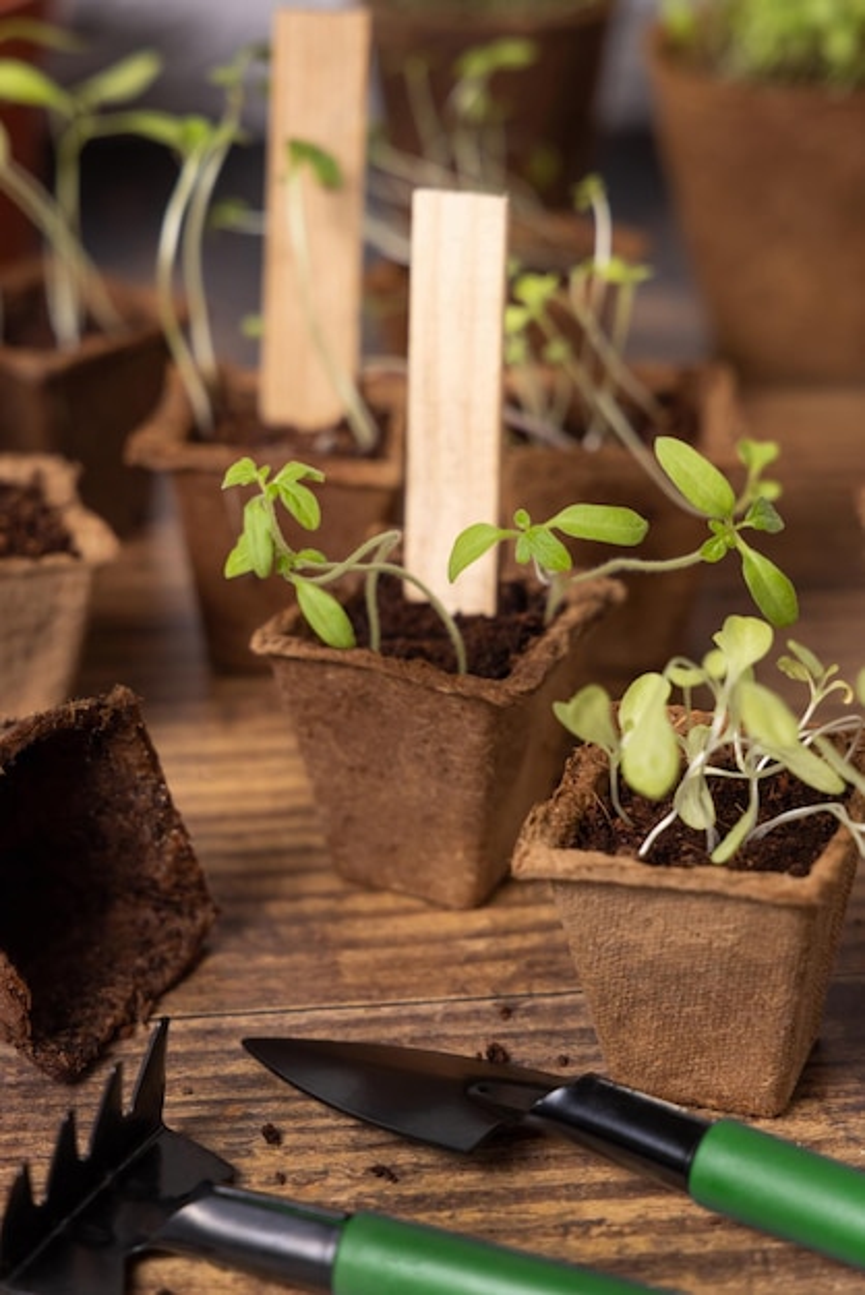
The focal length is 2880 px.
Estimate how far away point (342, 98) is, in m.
0.688
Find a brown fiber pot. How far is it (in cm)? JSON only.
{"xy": [427, 751], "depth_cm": 57.5}
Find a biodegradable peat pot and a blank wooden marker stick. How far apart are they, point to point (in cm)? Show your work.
Biodegradable peat pot: pixel (692, 954), depth ≈ 51.3 cm
Blank wooden marker stick: pixel (454, 389), depth ≈ 59.3 cm
Offset in the image plane ≈ 11.6 cm
Depth offset = 59.3 - 51.3 = 8.0 cm
Straight-line distance = √(offset in the image plane² + depth offset²) = √(11.6² + 8.0²) = 14.1 cm
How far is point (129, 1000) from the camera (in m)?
0.558
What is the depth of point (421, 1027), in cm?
55.7
